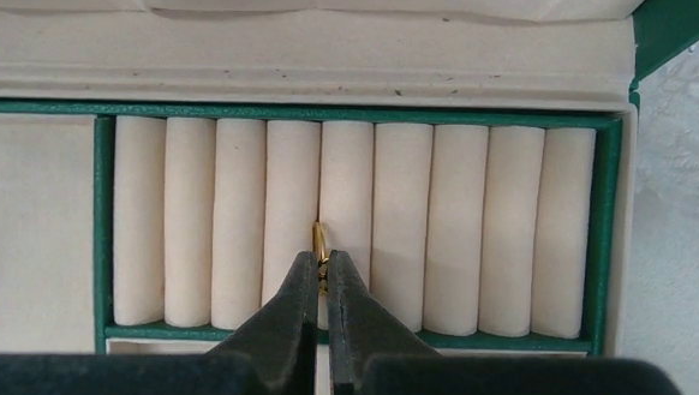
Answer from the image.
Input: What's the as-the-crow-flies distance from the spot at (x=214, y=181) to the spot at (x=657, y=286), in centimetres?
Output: approx. 17.9 centimetres
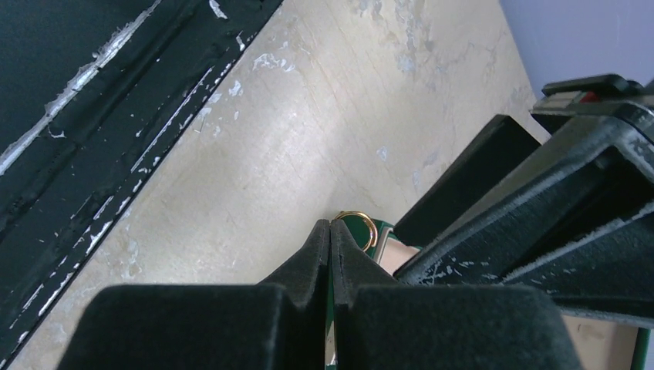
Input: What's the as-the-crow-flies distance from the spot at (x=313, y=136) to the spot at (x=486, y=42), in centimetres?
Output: approx. 34.9 centimetres
